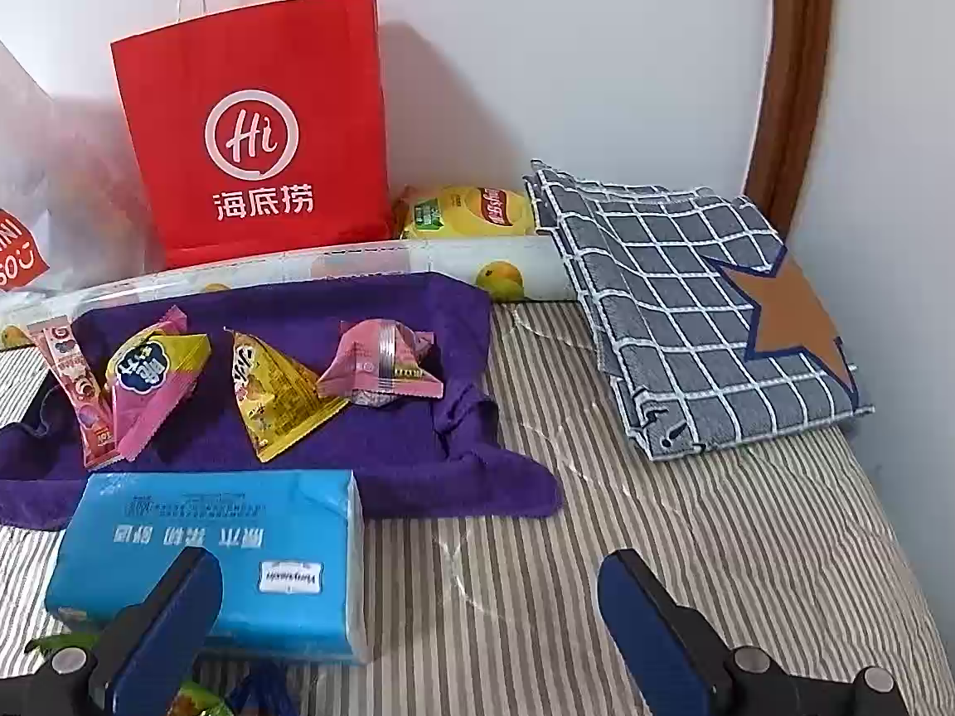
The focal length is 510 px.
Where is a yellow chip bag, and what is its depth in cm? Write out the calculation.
Location: (277, 398)
Edges: (233, 330), (306, 434)
Size in pixels = sqrt((306 - 233)**2 + (434 - 330)**2) = 127 px
True size ~ 8.3 cm
Depth = focal length * true size / size in pixels = 510 * 8.3 / 127 = 33.3 cm
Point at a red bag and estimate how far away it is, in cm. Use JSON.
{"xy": [254, 110], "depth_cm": 35.4}
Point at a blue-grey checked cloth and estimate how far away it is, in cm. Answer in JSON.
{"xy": [668, 323], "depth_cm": 35.6}
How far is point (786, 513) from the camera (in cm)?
27.5
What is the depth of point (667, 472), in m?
0.306
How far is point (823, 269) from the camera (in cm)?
43.1
